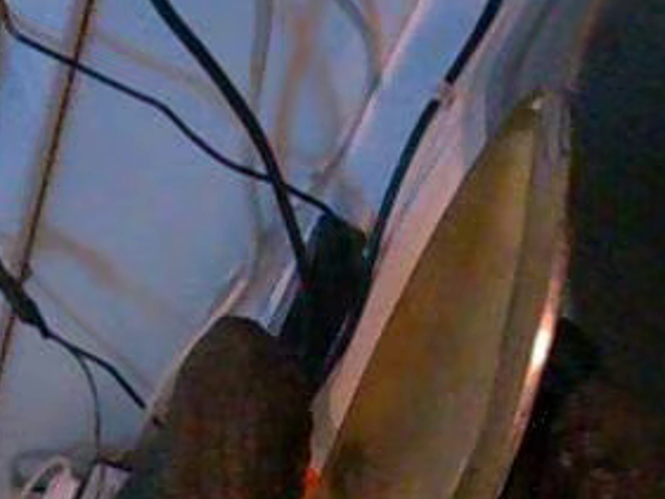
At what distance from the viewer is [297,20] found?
0.505 meters

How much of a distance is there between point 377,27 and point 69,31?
0.543 ft

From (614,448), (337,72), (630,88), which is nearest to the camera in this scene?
(614,448)

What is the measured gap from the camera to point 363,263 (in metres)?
0.544

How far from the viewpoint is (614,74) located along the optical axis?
35.9cm

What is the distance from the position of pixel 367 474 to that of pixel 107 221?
509 millimetres

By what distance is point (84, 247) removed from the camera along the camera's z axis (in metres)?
0.621

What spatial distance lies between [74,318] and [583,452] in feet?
2.050

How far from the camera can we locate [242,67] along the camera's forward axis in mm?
518

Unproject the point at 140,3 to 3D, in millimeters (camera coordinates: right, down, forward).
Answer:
(-102, -130, 502)

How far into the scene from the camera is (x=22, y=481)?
0.798 meters

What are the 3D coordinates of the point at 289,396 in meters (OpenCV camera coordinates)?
(-0.004, 0.013, 0.085)

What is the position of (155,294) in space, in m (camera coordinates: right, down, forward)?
(-0.120, 0.031, 0.636)

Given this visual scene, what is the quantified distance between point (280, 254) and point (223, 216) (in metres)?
0.043

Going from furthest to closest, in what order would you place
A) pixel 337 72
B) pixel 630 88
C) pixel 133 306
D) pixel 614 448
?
pixel 133 306
pixel 337 72
pixel 630 88
pixel 614 448

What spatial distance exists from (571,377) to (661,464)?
0.038 feet

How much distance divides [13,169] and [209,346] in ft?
1.679

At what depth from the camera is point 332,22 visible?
1.659ft

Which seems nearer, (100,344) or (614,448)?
(614,448)

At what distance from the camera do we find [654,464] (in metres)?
0.072

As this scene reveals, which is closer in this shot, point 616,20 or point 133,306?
point 616,20

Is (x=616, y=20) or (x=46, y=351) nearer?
(x=616, y=20)

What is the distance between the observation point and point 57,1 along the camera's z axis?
497 millimetres
